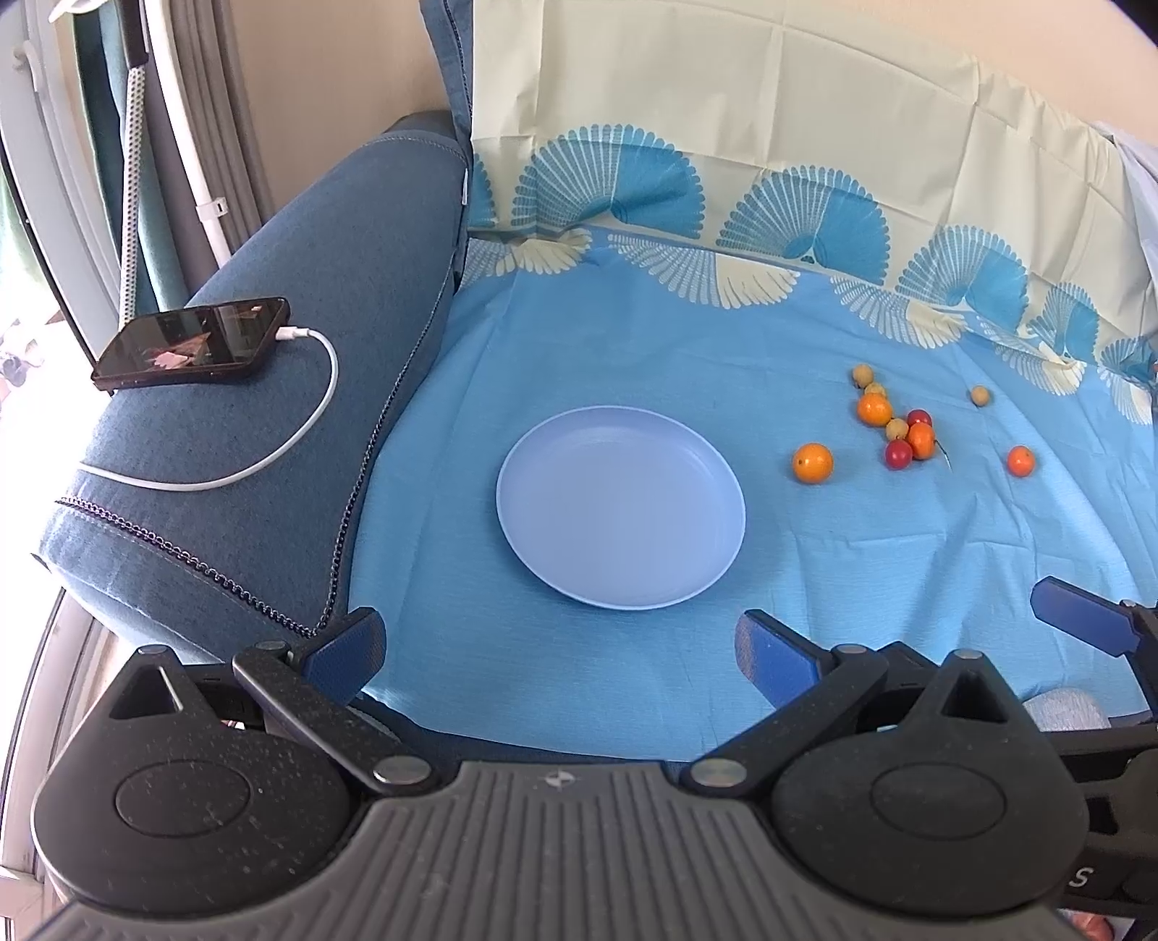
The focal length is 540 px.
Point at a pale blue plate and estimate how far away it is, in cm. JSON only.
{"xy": [621, 507], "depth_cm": 42.4}
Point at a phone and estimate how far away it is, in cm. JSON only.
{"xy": [215, 341], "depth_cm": 29.4}
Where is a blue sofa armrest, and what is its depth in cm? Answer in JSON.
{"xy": [223, 570], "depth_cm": 24.6}
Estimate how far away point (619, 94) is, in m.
0.535
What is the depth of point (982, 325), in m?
0.619
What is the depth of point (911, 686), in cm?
7.9
